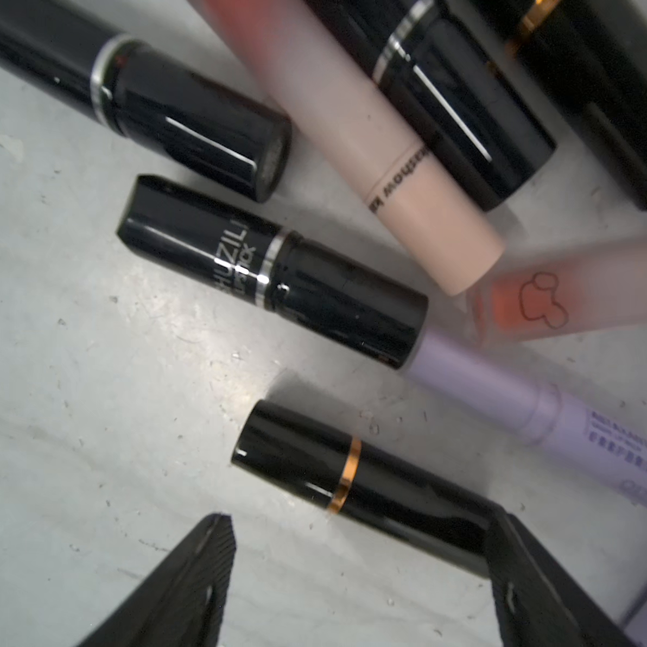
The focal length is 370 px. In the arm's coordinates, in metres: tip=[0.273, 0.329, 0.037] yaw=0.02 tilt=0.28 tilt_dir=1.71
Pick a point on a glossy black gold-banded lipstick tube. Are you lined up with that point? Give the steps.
Glossy black gold-banded lipstick tube: pixel (338, 461)
Spot straight below the gripper: (362, 523)
Offset right in the picture ≈ -0.007 m
Offset up in the picture ≈ 0.016 m
Picture right, in the arm's axes = (cos(yaw), sin(yaw)) = (cos(0.02), sin(0.02)) = (1.000, 0.020)
Picture up, in the arm's axes = (-sin(yaw), cos(yaw)) = (-0.020, 1.000)
Move = offset right * picture right + offset up * picture up = -0.007 * (1.000, 0.020) + 0.016 * (-0.020, 1.000) = (-0.007, 0.016) m
Target = tip + move = (0.273, 0.329) + (-0.007, 0.016) = (0.266, 0.345) m
Length of the move = sqrt((-0.007)^2 + 0.016^2) = 0.017 m
Lined up (within 0.02 m)? 0.017 < 0.02, so yes
